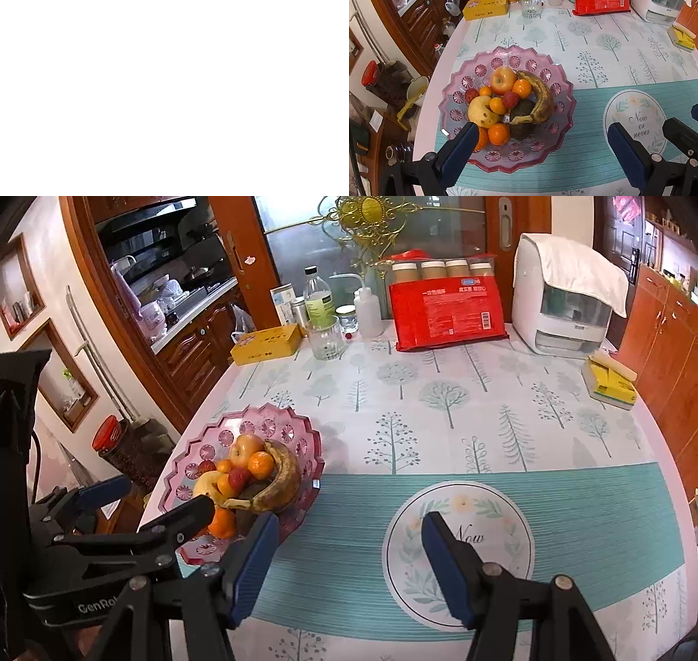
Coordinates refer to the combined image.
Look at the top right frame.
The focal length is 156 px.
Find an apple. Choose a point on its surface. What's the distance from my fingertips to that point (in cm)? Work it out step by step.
Where the fingertips would meet: at (541, 120), depth ≈ 13.1 cm
Apple: at (503, 80), depth ≈ 31.3 cm
Forward = object depth - fingertip depth = 31.3 - 13.1 = 18.2 cm
Right of the fingertips ≈ -7.7 cm
Down from the fingertips ≈ -3.3 cm
Total distance = sqrt(forward^2 + right^2 + down^2) = sqrt(18.2^2 + (-7.7)^2 + (-3.3)^2) = 20.0 cm
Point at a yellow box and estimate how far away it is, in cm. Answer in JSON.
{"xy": [486, 7], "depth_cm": 52.7}
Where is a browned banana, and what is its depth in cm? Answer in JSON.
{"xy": [542, 98], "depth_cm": 28.6}
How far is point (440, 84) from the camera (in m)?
0.383
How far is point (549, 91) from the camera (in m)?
0.312
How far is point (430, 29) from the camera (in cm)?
116.4
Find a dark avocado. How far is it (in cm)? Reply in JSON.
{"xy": [521, 131], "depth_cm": 27.1}
